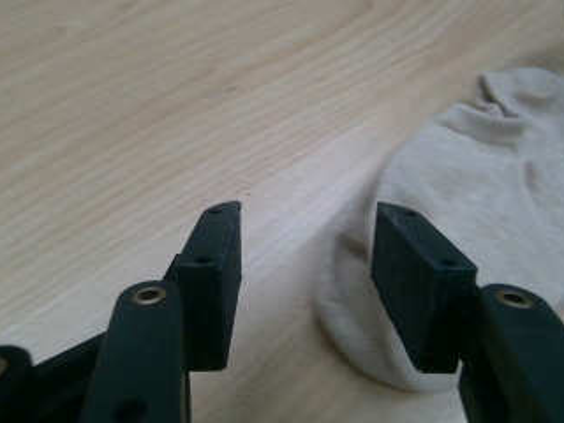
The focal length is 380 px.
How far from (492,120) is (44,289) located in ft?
0.694

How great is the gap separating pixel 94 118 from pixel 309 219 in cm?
12.3

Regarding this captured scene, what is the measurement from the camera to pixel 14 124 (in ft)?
0.618

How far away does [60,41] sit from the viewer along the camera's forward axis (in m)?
0.228

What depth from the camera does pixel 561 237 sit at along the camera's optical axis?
156 millimetres

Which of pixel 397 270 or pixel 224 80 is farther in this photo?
pixel 224 80

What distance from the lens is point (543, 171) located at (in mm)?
176

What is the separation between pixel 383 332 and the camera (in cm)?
13.2

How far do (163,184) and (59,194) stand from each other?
46 mm

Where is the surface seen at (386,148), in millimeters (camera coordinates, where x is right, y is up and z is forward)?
(52, 31, 191)

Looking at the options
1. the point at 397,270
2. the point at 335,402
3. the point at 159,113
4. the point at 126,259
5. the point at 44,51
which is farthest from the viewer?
the point at 44,51

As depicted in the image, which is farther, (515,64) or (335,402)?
(515,64)

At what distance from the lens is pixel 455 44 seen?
0.798 feet

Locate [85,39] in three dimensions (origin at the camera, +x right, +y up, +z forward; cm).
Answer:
(-12.1, 10.6, 23.0)

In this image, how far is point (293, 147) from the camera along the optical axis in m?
0.189

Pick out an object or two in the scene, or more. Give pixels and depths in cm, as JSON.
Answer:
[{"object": "sock", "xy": [506, 203], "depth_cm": 16.6}]

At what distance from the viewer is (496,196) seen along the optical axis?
168 millimetres

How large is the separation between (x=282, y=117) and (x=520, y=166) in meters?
0.115
